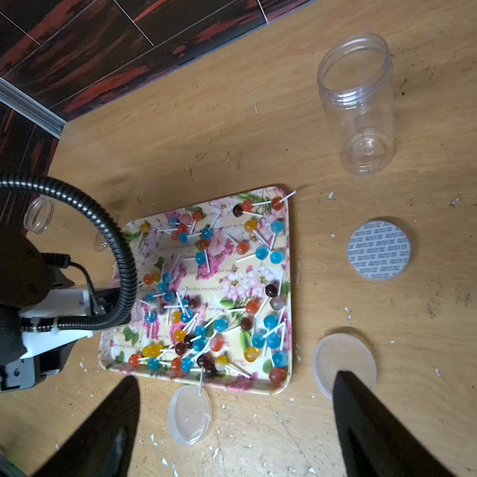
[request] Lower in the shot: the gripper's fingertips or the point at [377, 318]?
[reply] The gripper's fingertips.
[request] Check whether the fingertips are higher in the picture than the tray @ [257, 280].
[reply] No.
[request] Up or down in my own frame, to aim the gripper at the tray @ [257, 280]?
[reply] Down.
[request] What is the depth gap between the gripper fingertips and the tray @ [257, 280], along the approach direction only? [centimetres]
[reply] 19.5 cm.
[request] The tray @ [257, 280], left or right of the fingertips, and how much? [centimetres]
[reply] 2.9 cm to the right.
